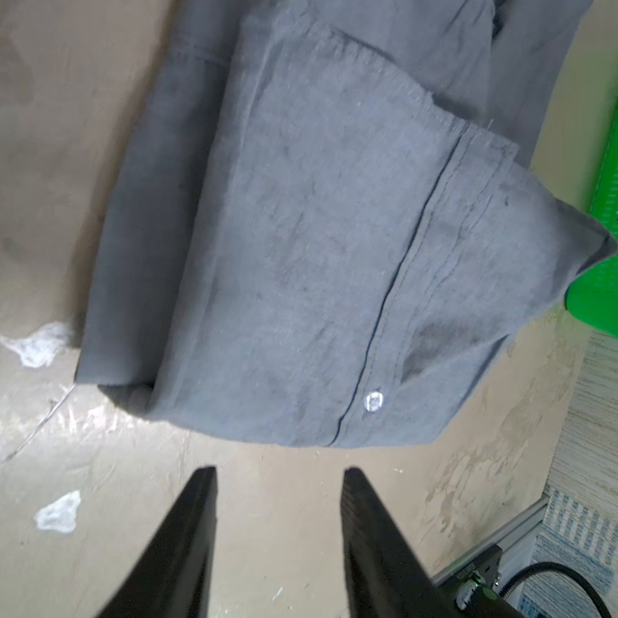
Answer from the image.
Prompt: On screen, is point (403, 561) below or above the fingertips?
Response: below

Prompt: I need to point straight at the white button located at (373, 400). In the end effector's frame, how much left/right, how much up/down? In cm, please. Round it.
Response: right: 5 cm / down: 6 cm

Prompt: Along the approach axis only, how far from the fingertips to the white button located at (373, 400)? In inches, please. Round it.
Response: about 4 in

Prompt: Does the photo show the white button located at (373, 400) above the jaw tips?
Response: yes

